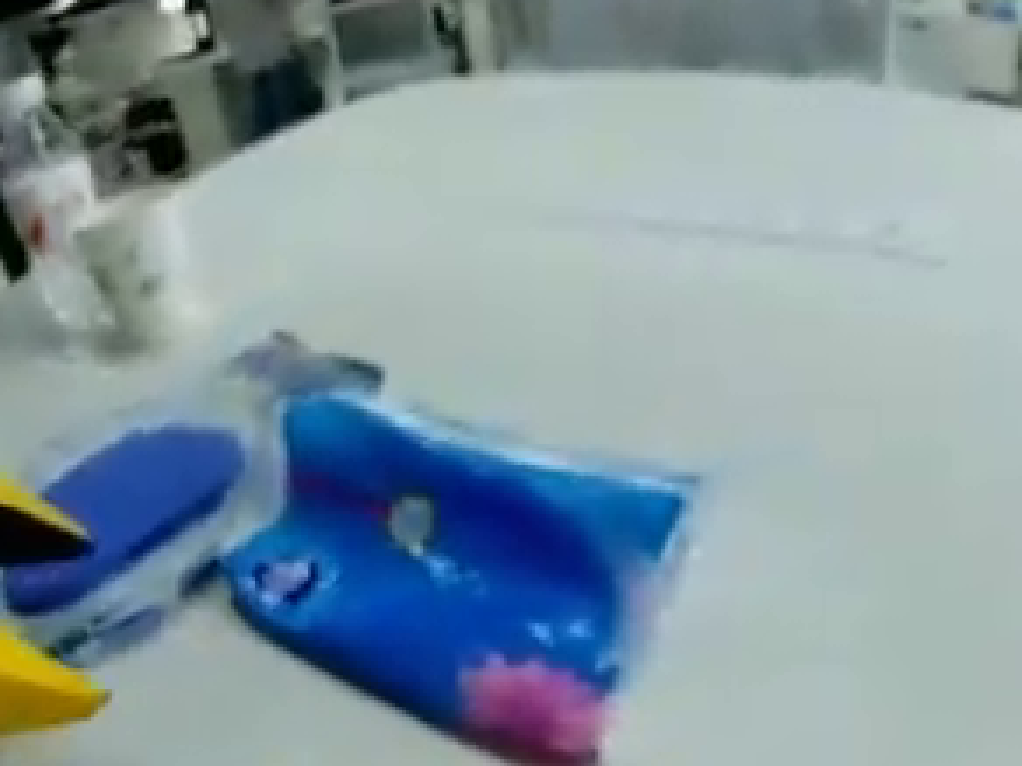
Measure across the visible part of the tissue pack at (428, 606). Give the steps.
Physical size ≈ 7.7 cm
Edge pixels: (392, 704), (488, 445)
Apparent size = √((488 − 392)² + (704 − 445)²) = 276 px
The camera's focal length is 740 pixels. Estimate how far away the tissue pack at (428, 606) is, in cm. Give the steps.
Depth = focal length × physical size ÷ apparent size = 740 × 7.7 ÷ 276 = 20.6 cm
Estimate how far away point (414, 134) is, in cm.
71.5
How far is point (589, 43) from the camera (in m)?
1.098
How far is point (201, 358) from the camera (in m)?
0.375
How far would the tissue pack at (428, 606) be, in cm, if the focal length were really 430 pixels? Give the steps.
Depth = focal length × physical size ÷ apparent size = 430 × 7.7 ÷ 276 = 12.0 cm
